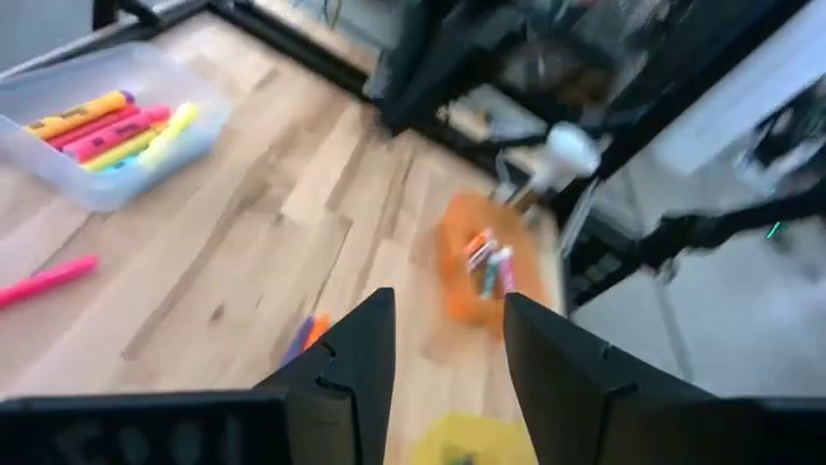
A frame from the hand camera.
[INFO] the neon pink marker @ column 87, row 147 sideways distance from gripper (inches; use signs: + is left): 12.3
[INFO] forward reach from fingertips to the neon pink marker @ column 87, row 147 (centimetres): 28.4
